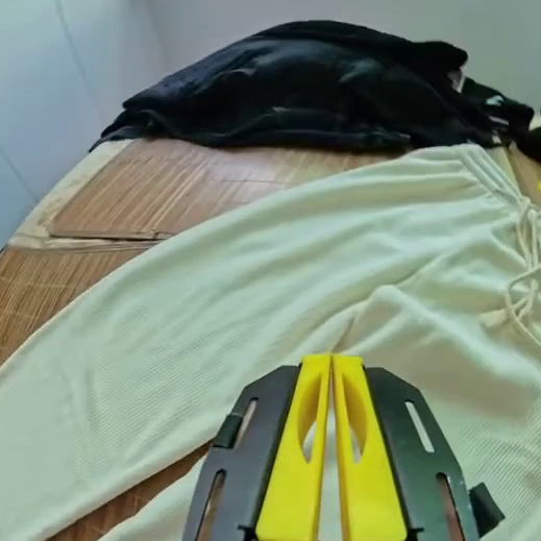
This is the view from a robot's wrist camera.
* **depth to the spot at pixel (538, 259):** 30 centimeters.
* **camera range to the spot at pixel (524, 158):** 54 centimeters.
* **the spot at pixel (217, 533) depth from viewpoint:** 5 centimeters.
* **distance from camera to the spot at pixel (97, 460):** 25 centimeters.
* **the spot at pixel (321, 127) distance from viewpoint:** 57 centimeters.
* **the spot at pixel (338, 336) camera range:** 27 centimeters.
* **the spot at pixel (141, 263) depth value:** 40 centimeters.
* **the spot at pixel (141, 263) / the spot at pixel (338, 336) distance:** 29 centimeters.
